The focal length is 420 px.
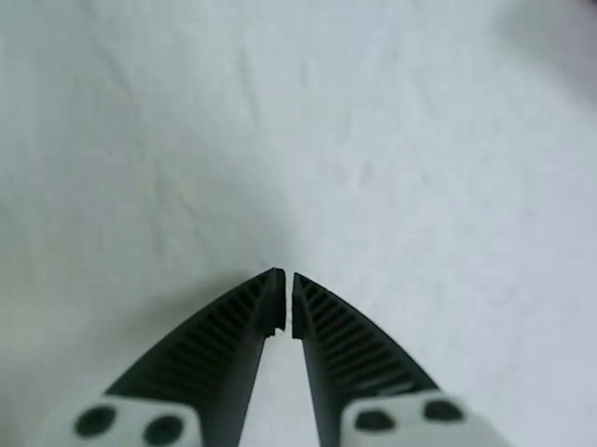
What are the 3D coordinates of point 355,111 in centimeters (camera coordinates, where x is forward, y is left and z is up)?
(13.7, -1.5, 3.7)

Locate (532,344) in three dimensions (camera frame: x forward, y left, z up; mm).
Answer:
(148, -78, -42)

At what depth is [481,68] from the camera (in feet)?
0.47

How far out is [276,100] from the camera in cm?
13.3

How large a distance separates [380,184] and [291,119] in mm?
36

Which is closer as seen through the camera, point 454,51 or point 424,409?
point 424,409

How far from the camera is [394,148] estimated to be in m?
0.14

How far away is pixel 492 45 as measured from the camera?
14.4 centimetres

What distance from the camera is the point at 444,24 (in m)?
0.14

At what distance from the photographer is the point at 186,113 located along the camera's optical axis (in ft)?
0.42

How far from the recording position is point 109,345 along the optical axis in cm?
12.5

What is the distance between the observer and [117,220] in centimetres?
12.5

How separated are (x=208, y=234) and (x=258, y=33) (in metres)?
0.07

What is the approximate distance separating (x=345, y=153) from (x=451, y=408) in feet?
0.27

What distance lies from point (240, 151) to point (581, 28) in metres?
0.13

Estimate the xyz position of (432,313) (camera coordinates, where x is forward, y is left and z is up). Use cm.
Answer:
(14.2, -4.2, -3.0)

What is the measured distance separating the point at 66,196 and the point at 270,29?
80mm

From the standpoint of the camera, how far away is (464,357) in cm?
14.4

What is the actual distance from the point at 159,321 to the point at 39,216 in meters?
0.05

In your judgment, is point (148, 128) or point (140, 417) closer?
point (140, 417)
